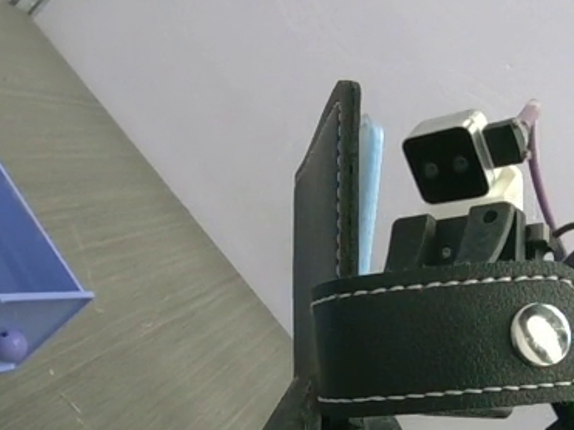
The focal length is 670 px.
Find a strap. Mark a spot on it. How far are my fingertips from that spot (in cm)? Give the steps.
Where the fingertips would meet: pixel (329, 395), depth: about 14.9 cm
Strap: pixel (418, 356), depth: about 9.9 cm
Ahead = object depth - fingertip depth = 9.9 - 14.9 = -5.0 cm
Right of the fingertips: about 1.4 cm
Down from the fingertips: about -1.2 cm
Straight-line distance = sqrt(ahead^2 + right^2 + down^2) = sqrt((-5.0)^2 + 1.4^2 + (-1.2)^2) = 5.3 cm
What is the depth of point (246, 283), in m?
0.803
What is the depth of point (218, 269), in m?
0.763
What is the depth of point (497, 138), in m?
0.346
